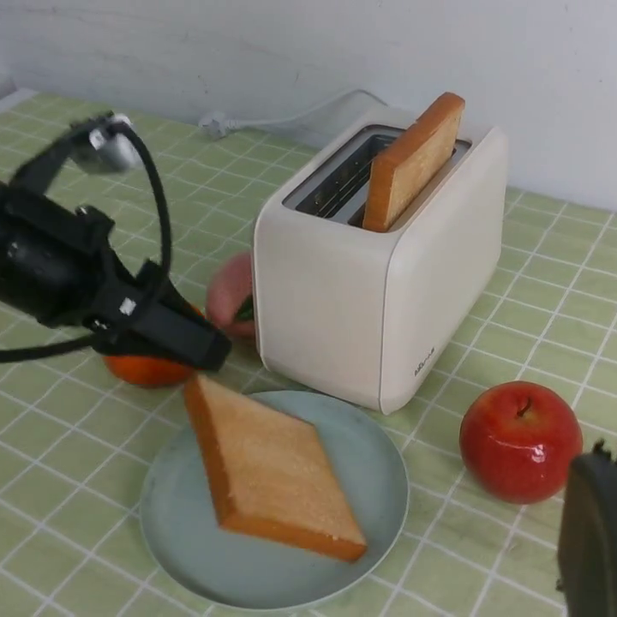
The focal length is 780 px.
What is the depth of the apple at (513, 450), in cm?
52.6
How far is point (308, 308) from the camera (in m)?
0.55
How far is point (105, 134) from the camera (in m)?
0.44
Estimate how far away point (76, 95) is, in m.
1.21
